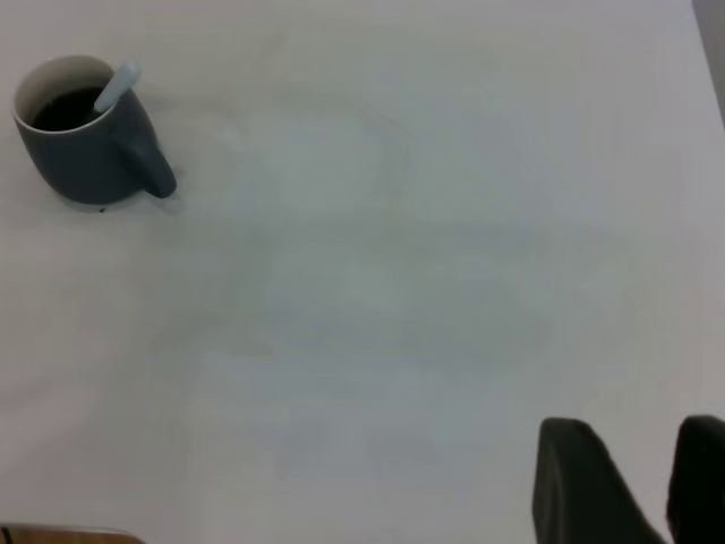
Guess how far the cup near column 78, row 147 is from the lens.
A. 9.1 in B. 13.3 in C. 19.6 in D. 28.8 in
C.

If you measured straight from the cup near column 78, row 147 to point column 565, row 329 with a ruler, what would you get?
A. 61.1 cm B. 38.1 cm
B.

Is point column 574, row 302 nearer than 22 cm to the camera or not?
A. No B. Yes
A.

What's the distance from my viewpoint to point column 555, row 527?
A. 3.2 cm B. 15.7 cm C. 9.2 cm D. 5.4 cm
C.

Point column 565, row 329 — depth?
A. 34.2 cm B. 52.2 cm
B.

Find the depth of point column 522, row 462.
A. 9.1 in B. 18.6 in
B.

